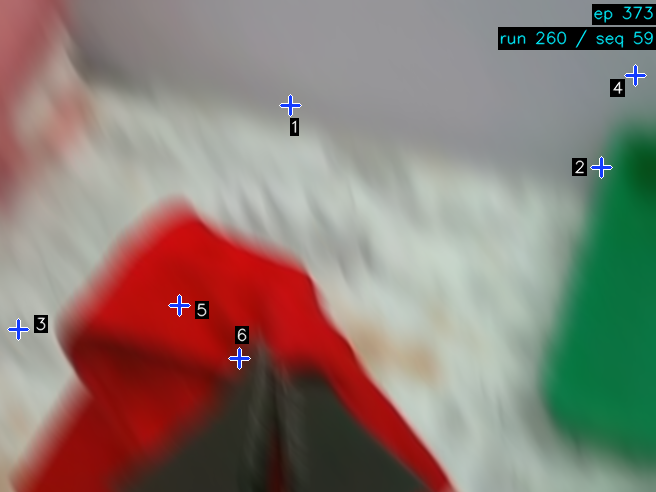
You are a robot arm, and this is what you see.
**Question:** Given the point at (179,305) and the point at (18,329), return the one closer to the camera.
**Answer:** Going with the point at (179,305).

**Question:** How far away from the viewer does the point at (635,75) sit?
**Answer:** It's 59.0 centimeters away.

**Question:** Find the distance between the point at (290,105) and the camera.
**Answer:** 73.0 centimeters, roughly.

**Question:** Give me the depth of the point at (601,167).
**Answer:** Estimated at 65.7 centimeters.

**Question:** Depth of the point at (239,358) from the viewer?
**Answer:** About 14.5 centimeters.

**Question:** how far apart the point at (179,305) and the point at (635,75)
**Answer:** Around 51.5 centimeters.

